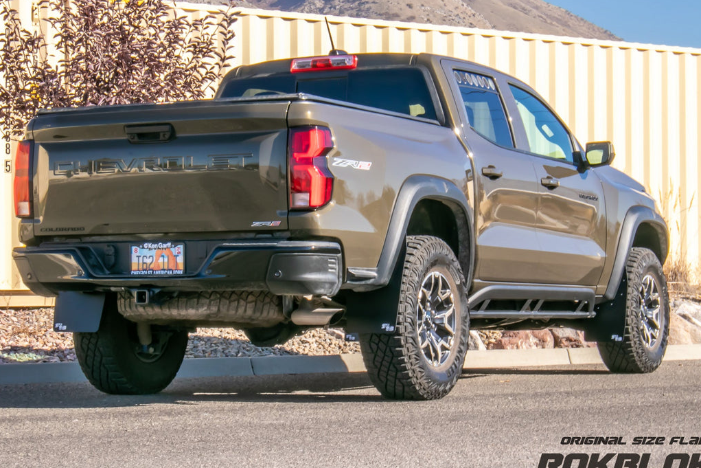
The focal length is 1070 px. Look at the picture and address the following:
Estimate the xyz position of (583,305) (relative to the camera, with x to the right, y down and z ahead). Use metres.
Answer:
(1.74, 0.54, 8.02)

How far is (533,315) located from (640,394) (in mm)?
993

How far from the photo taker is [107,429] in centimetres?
529

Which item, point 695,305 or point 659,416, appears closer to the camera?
point 659,416

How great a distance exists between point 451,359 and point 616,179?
2.87 meters

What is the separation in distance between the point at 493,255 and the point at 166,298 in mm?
2135

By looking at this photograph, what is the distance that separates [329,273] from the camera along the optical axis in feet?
17.8

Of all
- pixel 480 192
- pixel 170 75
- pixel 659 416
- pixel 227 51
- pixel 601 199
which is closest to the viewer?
pixel 659 416

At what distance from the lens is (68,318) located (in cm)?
617

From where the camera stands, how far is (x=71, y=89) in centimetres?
989

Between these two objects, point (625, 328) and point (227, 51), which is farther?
point (227, 51)

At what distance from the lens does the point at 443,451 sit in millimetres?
4573

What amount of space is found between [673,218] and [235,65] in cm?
608

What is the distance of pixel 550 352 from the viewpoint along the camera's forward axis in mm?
9511

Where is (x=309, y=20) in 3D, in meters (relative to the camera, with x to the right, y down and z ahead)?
(-0.49, -2.55, 12.73)

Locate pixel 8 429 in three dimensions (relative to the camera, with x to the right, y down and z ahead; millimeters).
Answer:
(-1711, 979, 5338)

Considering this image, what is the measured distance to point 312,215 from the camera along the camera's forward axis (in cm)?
543

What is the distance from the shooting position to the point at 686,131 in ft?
49.4

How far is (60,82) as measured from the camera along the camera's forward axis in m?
10.2

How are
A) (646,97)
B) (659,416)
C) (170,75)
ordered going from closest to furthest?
(659,416) < (170,75) < (646,97)

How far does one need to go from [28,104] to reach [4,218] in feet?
6.87

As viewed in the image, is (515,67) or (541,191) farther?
(515,67)

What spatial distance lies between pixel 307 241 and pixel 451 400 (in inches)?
59.4
